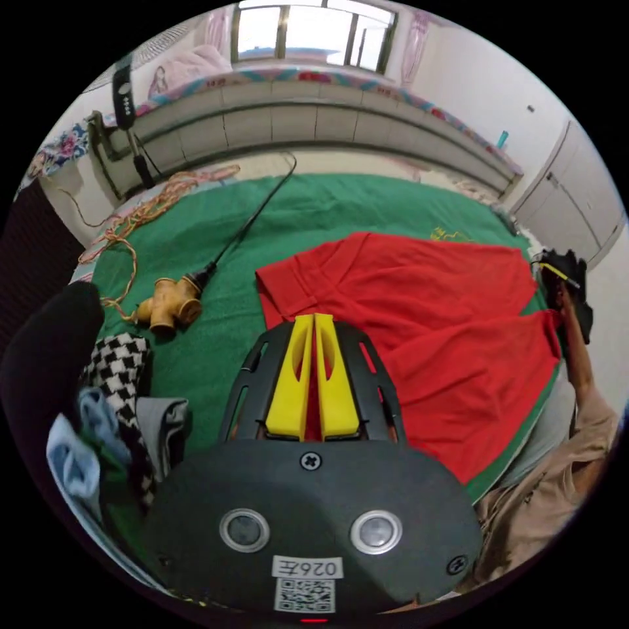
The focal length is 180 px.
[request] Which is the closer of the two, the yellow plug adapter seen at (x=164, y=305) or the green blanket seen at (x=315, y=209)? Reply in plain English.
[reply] Pretty sure it's the yellow plug adapter.
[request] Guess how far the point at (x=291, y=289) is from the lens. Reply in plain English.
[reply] I'd estimate 24.0 cm.
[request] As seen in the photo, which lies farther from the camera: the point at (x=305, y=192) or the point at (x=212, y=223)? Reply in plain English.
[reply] The farther one is the point at (x=305, y=192).
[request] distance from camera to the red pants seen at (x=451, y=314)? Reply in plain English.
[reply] The camera is 24.9 cm from the red pants seen at (x=451, y=314).
